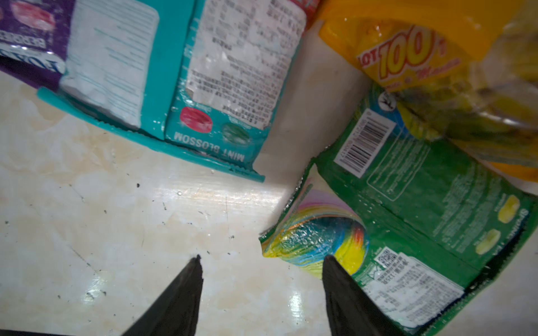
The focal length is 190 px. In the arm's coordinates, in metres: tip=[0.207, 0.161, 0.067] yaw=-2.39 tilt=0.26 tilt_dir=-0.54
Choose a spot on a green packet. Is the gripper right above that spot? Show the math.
Green packet: at (407, 203)
Going straight down, the gripper lands at: (264, 211)
Offset right in the image ≈ 0.088 m
Offset up in the image ≈ 0.021 m
Image right, in the arm's axes = (cos(yaw), sin(yaw)) = (cos(-2.39), sin(-2.39)) = (-0.731, -0.683)
Image up, in the arm's axes = (-sin(yaw), cos(yaw)) = (0.683, -0.731)
Move = offset right × image right + offset up × image up = 0.088 × (-0.731, -0.683) + 0.021 × (0.683, -0.731) = (-0.050, -0.075) m
Goal = tip + move = (0.207, 0.161) + (-0.050, -0.075) = (0.157, 0.086) m
Distance to move = √((-0.050)² + (-0.075)²) = 0.090 m
Lined up (within 0.02 m)? 0.090 ≥ 0.02, so no
